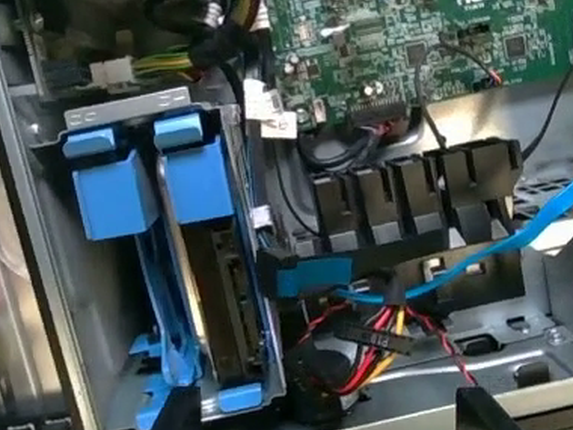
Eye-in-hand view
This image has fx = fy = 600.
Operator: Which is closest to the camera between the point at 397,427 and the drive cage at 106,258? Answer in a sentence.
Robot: The point at 397,427 is closer to the camera.
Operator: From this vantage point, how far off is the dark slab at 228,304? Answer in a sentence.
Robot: I'd say 227 mm.
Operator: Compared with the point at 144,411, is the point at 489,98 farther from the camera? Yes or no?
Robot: yes
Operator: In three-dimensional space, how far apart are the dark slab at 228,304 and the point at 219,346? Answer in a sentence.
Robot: I get 17 mm.
